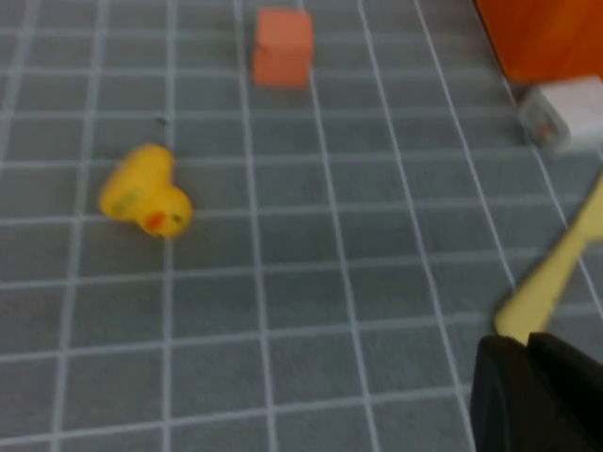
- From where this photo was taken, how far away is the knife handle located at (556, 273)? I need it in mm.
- 340mm
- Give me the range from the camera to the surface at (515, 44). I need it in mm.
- 417mm
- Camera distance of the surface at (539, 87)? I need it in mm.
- 392mm
